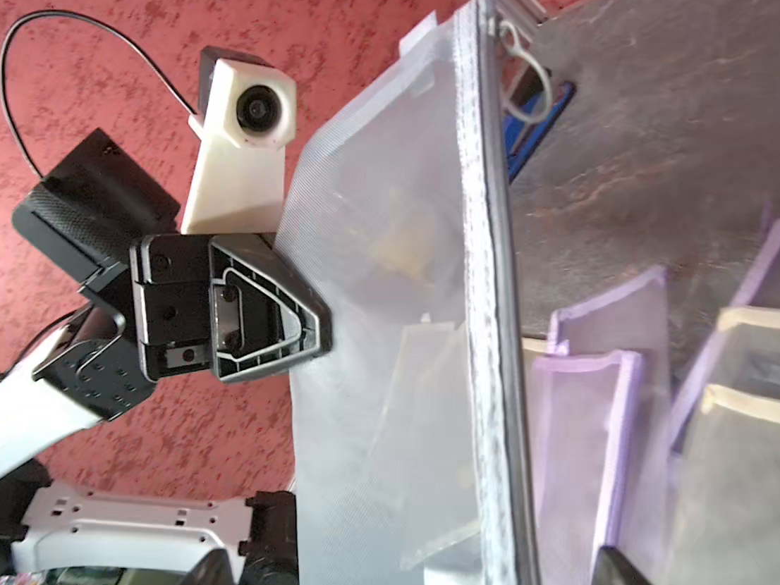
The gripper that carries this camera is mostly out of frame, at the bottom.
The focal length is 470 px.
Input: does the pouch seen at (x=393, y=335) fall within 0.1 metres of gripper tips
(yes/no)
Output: Yes.
